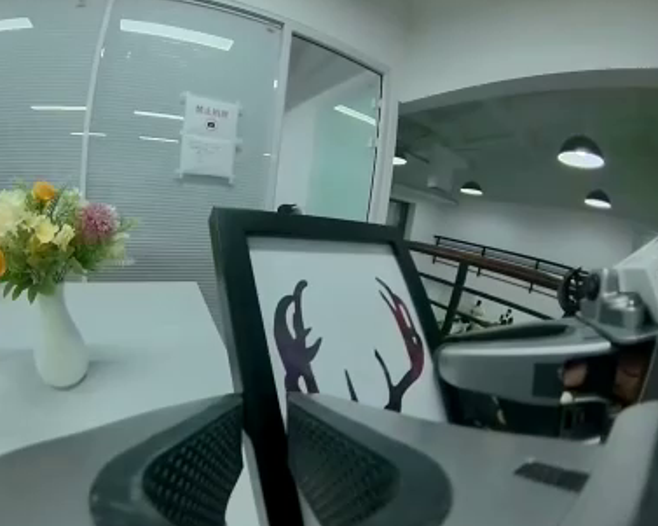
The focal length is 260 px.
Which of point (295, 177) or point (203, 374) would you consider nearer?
point (203, 374)

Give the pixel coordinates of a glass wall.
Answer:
[21, 144]

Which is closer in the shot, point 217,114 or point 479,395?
point 479,395

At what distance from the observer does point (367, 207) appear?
2.164 meters

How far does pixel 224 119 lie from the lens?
52.65 inches

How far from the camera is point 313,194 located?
2.716m

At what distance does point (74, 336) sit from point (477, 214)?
646.3 centimetres

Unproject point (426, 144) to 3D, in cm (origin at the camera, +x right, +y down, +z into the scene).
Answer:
(181.5, -209.4, 456.3)

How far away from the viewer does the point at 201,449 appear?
0.072 meters

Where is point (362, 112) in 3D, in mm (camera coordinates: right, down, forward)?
(328, -1278, 2131)

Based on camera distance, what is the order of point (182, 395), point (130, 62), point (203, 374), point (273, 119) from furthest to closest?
point (273, 119) > point (130, 62) > point (203, 374) > point (182, 395)

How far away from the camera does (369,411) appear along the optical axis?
0.312 feet

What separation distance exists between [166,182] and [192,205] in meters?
0.199

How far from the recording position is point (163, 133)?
1.155 metres

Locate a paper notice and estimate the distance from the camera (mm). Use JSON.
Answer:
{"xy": [206, 145], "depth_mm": 1316}

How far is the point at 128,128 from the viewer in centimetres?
103.7

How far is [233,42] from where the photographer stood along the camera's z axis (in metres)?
1.243

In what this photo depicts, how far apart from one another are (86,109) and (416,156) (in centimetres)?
476.5

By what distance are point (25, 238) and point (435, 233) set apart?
271.57 inches
